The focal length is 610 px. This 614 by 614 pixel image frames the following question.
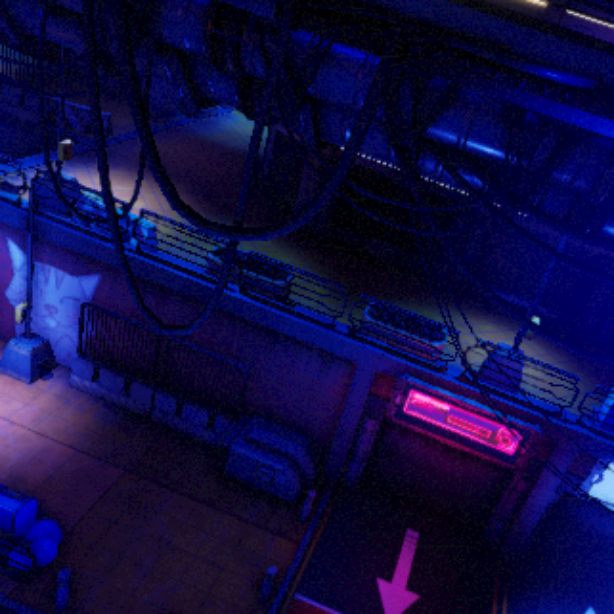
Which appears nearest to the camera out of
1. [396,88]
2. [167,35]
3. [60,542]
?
[396,88]

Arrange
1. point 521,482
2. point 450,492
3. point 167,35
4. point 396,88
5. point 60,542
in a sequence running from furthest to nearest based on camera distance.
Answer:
point 450,492
point 521,482
point 60,542
point 167,35
point 396,88

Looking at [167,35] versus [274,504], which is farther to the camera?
[274,504]

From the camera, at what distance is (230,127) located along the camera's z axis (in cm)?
2948

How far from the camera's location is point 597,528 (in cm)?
1601

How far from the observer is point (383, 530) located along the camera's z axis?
1670 centimetres

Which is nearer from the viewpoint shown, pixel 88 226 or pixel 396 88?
pixel 396 88

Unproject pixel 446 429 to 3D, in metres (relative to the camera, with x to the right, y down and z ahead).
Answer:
(3.61, 3.09, 15.23)

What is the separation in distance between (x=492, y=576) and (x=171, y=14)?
49.8 feet

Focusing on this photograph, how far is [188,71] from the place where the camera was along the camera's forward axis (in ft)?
29.2

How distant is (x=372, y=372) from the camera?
1543 cm

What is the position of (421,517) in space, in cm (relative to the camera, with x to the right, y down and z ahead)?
(337, 599, 1734)

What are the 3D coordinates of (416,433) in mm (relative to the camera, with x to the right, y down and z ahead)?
(3114, 3494, 16818)

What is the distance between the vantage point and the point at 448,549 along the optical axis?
1655 cm

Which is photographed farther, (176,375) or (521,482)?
(176,375)

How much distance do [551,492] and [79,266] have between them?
45.6 feet

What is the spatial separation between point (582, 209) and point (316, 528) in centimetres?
1173

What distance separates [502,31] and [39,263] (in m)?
15.7

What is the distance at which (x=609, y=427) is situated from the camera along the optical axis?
577 inches

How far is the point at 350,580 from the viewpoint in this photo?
1525 cm

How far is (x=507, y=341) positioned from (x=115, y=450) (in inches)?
446

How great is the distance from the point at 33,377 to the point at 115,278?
12.9 feet

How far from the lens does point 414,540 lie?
654 inches
